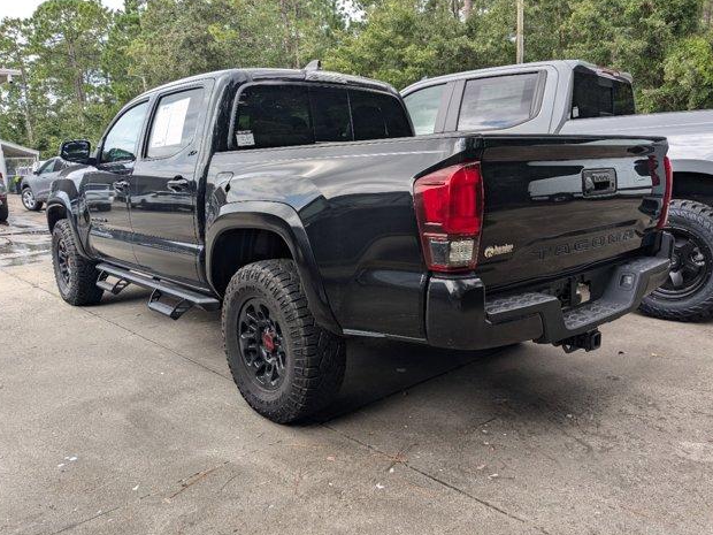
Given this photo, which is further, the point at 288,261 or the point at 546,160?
the point at 288,261

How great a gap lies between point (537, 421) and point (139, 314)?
386 cm

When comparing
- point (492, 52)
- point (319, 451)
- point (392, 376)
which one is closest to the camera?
point (319, 451)

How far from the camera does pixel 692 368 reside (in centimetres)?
383

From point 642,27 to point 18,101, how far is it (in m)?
61.2

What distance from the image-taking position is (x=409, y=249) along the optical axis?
8.13 ft

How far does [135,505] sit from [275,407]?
33.6 inches

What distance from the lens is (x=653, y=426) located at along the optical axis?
3.09 metres

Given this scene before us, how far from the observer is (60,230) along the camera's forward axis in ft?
19.3

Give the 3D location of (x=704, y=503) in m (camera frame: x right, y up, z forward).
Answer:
(1.42, -0.96, 2.42)

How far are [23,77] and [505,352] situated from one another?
6564cm

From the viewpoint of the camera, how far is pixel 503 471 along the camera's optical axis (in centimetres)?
270

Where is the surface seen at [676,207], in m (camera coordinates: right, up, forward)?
(2.52, 0.47, 4.66)

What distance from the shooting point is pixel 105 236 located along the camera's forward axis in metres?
4.98

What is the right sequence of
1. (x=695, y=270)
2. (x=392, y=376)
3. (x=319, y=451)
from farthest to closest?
(x=695, y=270), (x=392, y=376), (x=319, y=451)

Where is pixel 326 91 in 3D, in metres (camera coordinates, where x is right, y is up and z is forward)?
(-0.21, 1.23, 4.13)

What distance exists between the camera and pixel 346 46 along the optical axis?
23955 mm

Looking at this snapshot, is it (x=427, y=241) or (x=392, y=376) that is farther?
(x=392, y=376)

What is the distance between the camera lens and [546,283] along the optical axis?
287cm

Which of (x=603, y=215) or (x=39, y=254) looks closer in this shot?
(x=603, y=215)

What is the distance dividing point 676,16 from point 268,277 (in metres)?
17.7

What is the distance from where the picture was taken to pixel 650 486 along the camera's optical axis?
8.38 ft

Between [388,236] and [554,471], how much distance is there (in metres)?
1.31
